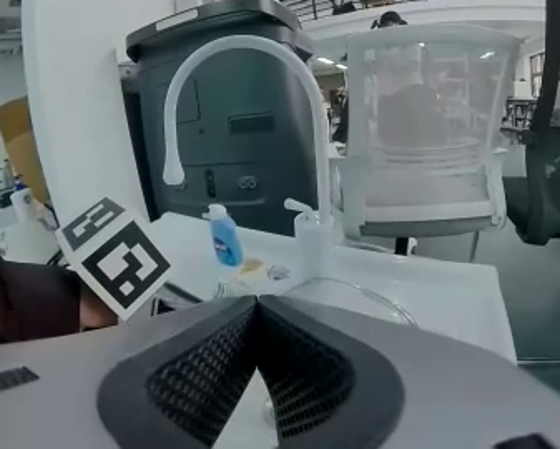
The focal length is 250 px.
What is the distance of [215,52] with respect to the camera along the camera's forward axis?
0.241m

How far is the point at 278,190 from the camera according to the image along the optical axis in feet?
2.244

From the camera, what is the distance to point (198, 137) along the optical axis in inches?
25.69

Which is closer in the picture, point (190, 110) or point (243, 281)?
point (243, 281)

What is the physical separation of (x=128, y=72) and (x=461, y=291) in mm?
1156

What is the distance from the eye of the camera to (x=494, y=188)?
2.005 ft

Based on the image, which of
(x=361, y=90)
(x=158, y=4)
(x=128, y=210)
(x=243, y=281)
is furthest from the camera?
(x=158, y=4)

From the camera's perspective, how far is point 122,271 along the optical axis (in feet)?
0.562

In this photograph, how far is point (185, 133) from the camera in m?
0.655

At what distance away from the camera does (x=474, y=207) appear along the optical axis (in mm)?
615

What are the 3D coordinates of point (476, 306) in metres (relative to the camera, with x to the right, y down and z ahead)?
(0.255, 0.117, 0.290)

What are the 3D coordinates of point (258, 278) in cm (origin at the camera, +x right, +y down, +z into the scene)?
(-3.5, 9.1, 42.4)

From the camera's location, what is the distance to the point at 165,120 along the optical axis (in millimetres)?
291

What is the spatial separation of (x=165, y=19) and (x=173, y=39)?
0.204ft

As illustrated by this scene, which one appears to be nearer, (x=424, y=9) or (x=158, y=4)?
(x=158, y=4)

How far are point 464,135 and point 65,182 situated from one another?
42.64 inches

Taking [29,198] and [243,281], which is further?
[29,198]

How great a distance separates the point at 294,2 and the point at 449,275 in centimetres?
639.9

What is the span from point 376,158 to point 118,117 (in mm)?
765

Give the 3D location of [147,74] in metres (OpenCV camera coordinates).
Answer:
(-0.408, -0.447, 0.611)

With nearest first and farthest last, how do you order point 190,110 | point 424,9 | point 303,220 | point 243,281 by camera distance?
point 303,220 → point 243,281 → point 190,110 → point 424,9

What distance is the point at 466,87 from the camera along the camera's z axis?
48.6 centimetres

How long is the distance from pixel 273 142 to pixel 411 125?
365 mm
